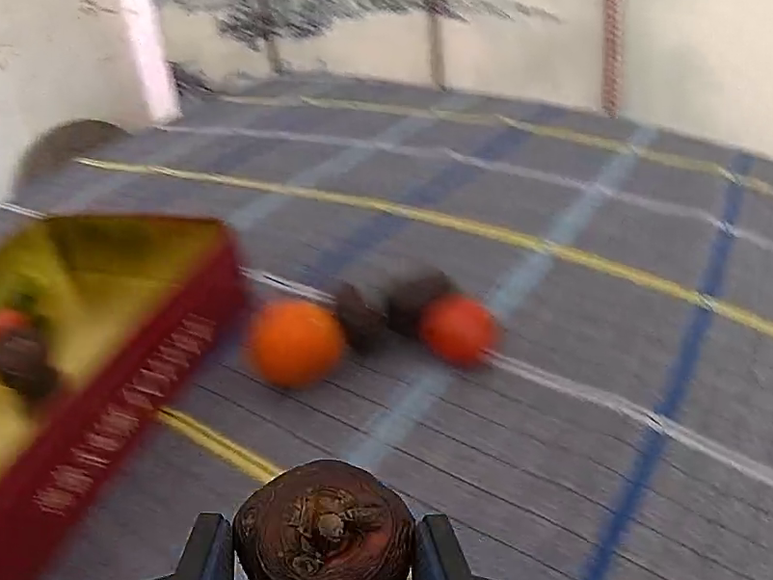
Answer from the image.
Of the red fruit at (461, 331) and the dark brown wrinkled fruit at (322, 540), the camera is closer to the dark brown wrinkled fruit.
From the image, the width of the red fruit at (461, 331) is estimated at 4 cm.
